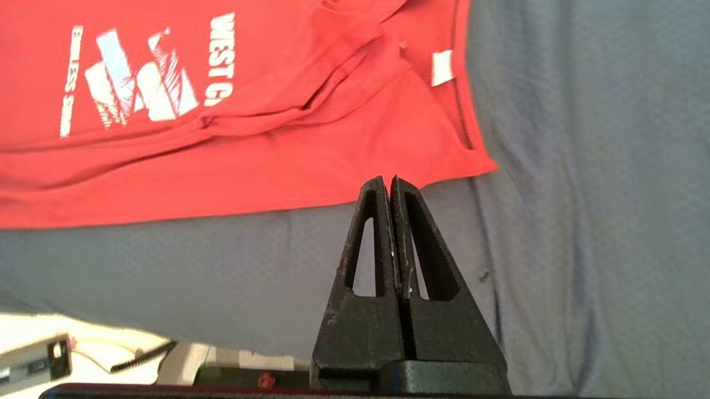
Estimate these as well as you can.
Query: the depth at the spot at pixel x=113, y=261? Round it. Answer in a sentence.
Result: From where the picture was taken, the spot at pixel x=113, y=261 is about 13 in away.
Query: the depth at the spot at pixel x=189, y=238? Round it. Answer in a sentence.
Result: From where the picture was taken, the spot at pixel x=189, y=238 is about 13 in away.
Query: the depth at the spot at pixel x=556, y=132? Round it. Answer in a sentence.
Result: From where the picture was taken, the spot at pixel x=556, y=132 is about 11 in away.
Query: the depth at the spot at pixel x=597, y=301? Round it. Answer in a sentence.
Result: From where the picture was taken, the spot at pixel x=597, y=301 is about 10 in away.
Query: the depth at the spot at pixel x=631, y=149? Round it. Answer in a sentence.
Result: From where the picture was taken, the spot at pixel x=631, y=149 is about 10 in away.
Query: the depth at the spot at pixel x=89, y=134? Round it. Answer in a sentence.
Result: From where the picture was taken, the spot at pixel x=89, y=134 is about 14 in away.
